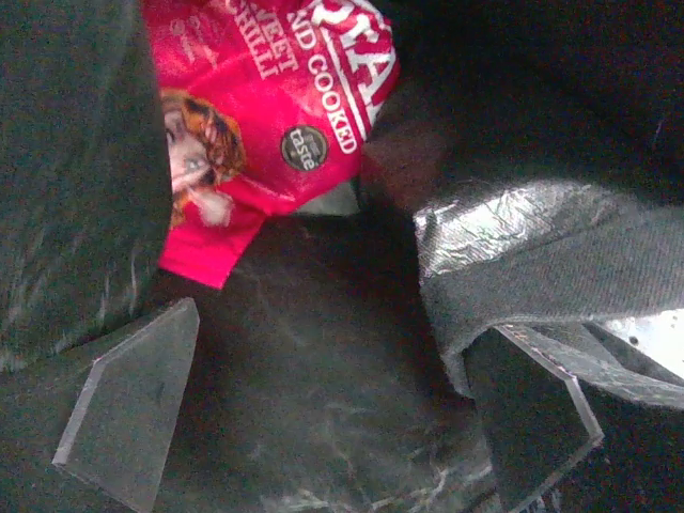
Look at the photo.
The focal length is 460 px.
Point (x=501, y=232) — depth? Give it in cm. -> About 12.7 centimeters from the camera.
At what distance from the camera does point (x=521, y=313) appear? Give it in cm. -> Point (x=521, y=313) sits about 11.9 centimeters away.
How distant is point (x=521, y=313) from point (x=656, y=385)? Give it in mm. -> It's about 38 millimeters.
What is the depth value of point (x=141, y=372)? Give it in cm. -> The depth is 10.6 centimeters.
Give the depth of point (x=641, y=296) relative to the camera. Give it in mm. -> The depth is 114 millimeters.
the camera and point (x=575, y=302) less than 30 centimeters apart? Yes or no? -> yes
